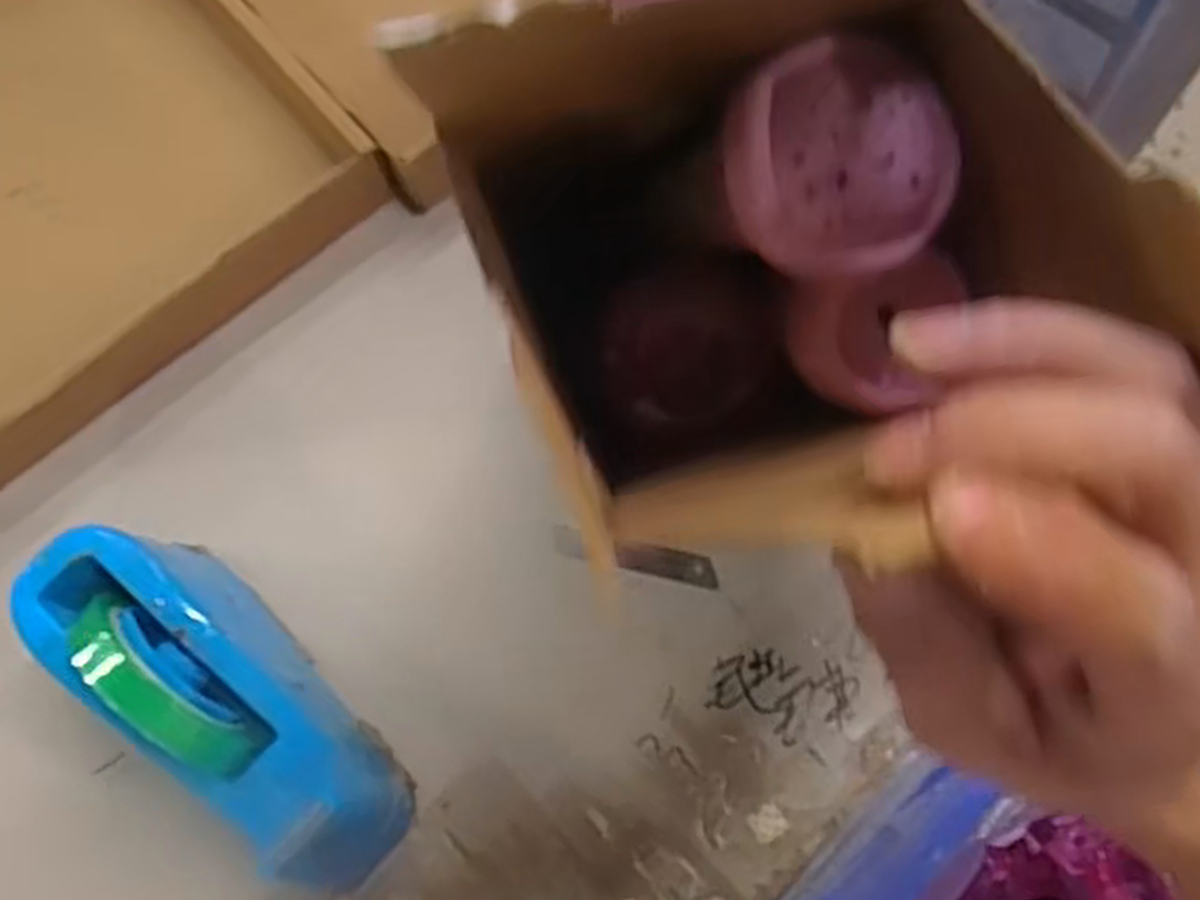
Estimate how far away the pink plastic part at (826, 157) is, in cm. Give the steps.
Edges: (840, 33), (840, 277)
True span ≈ 5.4 cm
Span in pixels = 277 - 33 = 244 px
Focal length ≈ 1090 px
Depth = focal length × true span / span in pixels = 1090 × 5.4 / 244 = 24.1 cm
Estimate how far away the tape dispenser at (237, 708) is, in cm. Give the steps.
Edges: (50, 541), (390, 853)
True span ≈ 22.0 cm
Span in pixels = √((390 - 50)² + (853 - 541)²) = 461 px
Depth = focal length × true span / span in pixels = 1090 × 22.0 / 461 = 52.0 cm
